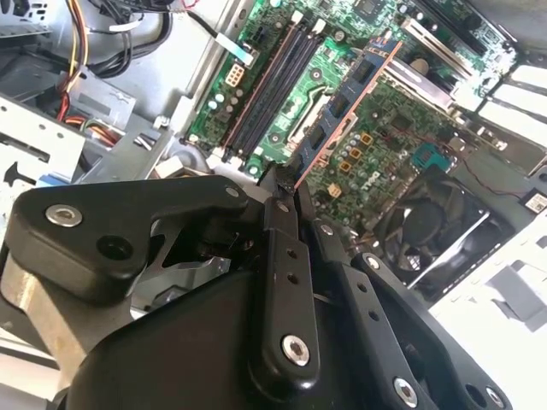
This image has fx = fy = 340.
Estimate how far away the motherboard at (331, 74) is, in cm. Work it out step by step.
Physical size ≈ 23.5 cm
Edge pixels: (244, 25), (447, 140)
Apparent size = √((447 − 244)² + (140 − 25)²) = 233 px
Distance = focal length × physical size / apparent size = 340 × 23.5 / 233 = 34.3 cm
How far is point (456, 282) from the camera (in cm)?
26.7
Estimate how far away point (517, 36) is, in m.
0.309
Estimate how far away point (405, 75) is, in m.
0.263
